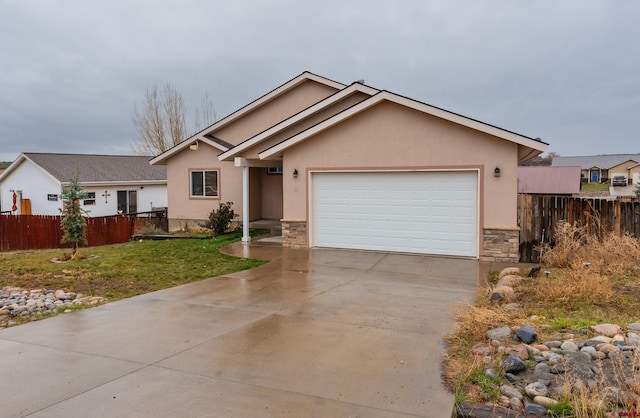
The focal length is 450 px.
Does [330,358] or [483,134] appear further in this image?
[483,134]

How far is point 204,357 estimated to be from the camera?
5.48m

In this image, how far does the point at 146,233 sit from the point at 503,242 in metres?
14.6

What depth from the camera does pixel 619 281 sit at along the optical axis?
8.52 m

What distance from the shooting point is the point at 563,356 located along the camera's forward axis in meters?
4.91

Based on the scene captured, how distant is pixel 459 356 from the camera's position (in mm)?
5426

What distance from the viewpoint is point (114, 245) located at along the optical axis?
1766 cm

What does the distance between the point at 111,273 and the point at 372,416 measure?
9061 millimetres

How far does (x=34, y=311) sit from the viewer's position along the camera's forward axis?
7.80 meters

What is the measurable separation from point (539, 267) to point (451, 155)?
13.3ft

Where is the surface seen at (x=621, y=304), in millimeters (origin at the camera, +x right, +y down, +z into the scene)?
(4647, 1472, 7000)

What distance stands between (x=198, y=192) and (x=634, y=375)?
18.5 metres

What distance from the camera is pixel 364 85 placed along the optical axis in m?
15.9

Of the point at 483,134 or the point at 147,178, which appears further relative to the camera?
the point at 147,178

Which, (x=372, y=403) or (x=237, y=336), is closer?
(x=372, y=403)

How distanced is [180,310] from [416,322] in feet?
12.7

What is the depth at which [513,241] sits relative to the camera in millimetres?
12086

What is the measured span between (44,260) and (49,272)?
9.67 ft

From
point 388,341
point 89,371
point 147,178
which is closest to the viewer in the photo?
point 89,371

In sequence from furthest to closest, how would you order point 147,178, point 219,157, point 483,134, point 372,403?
point 147,178
point 219,157
point 483,134
point 372,403

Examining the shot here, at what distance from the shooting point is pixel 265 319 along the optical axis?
7.04m

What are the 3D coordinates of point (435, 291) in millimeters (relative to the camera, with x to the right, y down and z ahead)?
(2279, 1628, 8961)

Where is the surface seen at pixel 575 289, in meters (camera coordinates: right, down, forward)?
(4.13, 1.30, 7.34)
